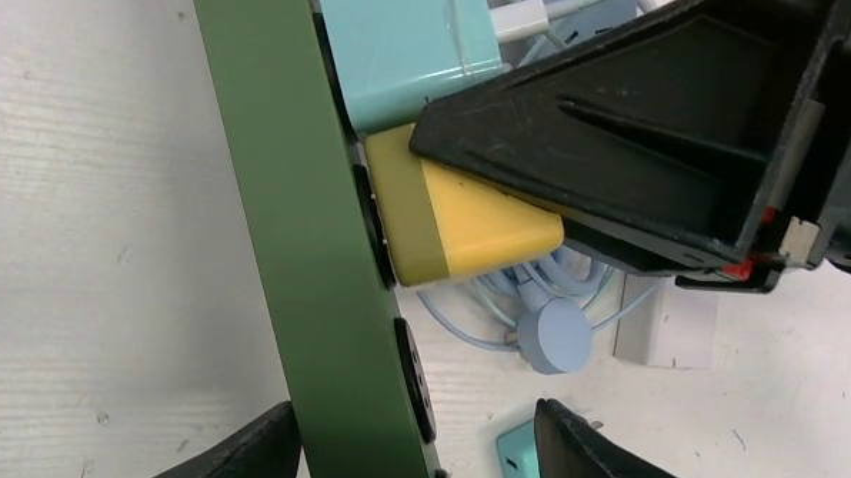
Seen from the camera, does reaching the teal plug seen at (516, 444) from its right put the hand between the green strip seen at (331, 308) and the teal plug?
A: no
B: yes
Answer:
A
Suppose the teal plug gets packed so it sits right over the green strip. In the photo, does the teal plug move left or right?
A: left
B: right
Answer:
A
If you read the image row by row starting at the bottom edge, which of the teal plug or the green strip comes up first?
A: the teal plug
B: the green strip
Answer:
A
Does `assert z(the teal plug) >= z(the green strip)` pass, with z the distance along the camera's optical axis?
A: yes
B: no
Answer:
A
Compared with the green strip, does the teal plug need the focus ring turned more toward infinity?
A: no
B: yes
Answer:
B
